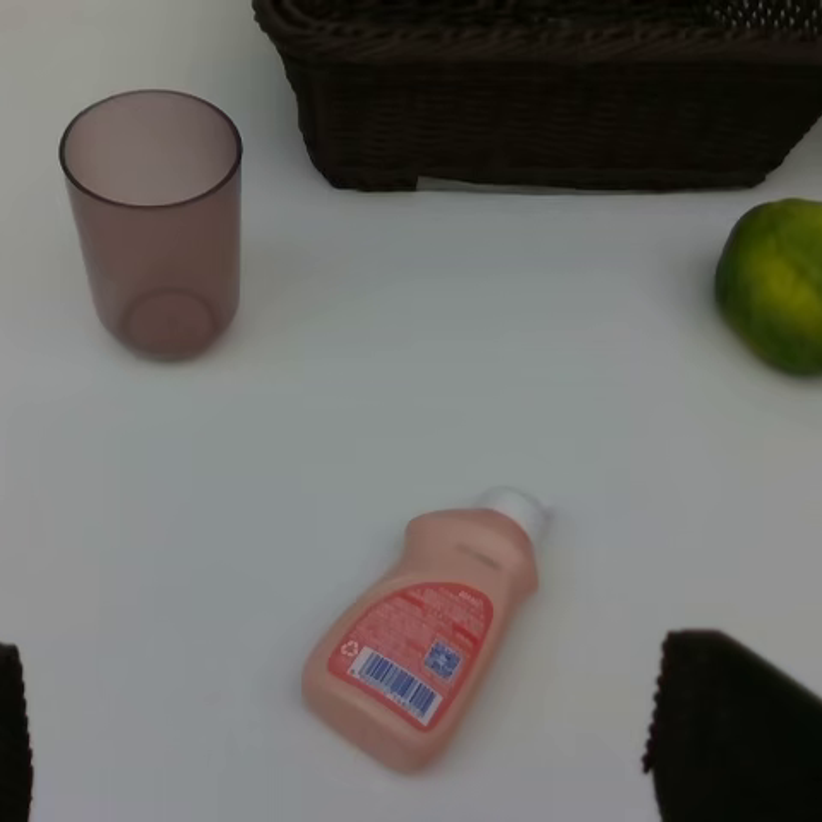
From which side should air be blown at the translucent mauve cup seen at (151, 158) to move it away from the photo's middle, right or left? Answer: Right
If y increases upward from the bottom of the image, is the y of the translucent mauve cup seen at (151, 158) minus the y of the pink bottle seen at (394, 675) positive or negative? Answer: Positive
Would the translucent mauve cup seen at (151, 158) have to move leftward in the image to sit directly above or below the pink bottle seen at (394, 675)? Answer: No
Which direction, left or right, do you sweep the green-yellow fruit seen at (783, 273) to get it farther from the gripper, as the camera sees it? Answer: Right
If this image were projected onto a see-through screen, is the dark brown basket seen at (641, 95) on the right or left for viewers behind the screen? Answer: Left
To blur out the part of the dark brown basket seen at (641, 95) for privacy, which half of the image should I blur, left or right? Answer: Right
